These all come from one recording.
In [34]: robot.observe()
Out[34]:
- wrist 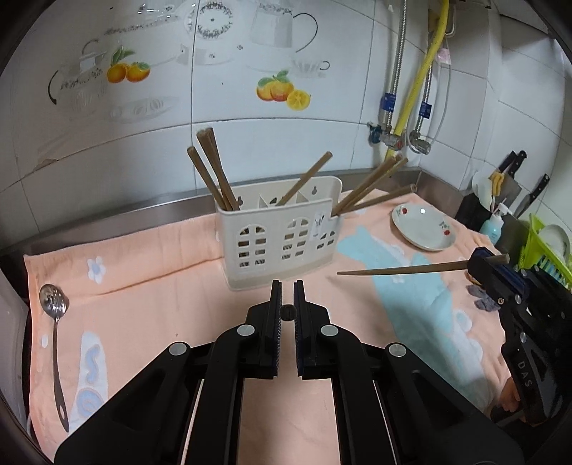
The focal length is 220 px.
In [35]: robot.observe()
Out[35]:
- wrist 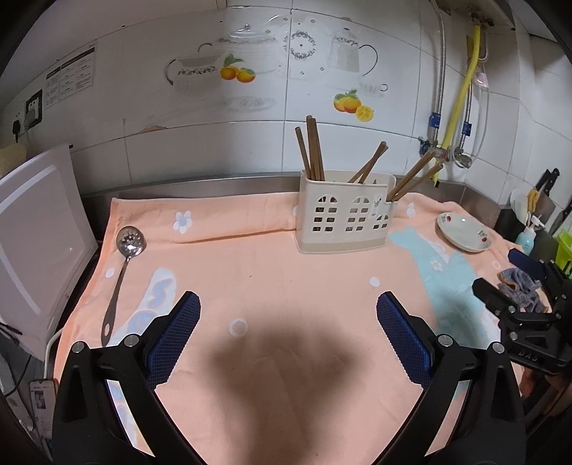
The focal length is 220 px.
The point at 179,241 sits 40.6 centimeters from the camera.
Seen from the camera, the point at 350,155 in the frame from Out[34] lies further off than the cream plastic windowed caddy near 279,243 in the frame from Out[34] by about 15.5 centimeters.
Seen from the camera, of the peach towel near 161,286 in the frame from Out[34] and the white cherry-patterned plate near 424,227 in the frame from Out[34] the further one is the white cherry-patterned plate.
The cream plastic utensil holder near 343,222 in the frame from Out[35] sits 38.3 centimeters from the camera.
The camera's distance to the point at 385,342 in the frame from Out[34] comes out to 26.8 centimeters.
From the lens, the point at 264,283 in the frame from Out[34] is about 33.8 centimeters away.
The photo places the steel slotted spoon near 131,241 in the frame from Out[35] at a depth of 35.7 centimeters.
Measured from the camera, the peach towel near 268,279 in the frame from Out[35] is 34.8 centimeters away.
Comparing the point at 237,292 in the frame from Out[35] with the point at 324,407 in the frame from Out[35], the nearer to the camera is the point at 324,407 in the frame from Out[35].
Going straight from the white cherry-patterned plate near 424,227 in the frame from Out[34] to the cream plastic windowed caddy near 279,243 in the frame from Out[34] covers 42.2 centimeters.
